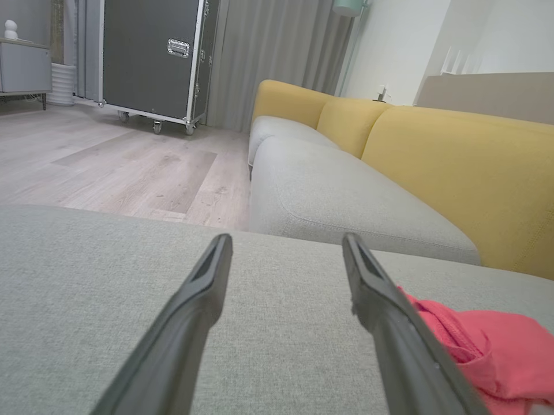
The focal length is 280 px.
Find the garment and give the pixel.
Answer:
(499, 357)

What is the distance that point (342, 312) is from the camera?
0.268 metres

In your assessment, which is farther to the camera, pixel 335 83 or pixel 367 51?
pixel 335 83

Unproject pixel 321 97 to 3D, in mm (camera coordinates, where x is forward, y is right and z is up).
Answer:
(2684, 416, 1042)

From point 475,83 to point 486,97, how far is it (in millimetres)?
132

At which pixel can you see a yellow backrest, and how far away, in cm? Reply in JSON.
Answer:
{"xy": [493, 173], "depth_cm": 76.7}

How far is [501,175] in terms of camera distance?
0.739 meters

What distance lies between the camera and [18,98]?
7.996 feet

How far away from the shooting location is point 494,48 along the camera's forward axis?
1535 mm

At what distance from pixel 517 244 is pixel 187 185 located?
55.15 inches

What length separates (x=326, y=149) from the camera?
1450mm

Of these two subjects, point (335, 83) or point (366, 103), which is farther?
point (335, 83)

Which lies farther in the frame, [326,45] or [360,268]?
[326,45]

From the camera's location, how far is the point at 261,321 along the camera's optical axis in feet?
0.781

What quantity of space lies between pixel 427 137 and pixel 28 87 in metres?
2.704

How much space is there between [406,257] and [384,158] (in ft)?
3.429

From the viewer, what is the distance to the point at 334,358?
0.712 ft

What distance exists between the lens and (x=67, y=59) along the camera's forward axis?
8.916ft

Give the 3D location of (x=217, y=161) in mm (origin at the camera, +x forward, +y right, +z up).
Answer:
(2102, -439, 341)
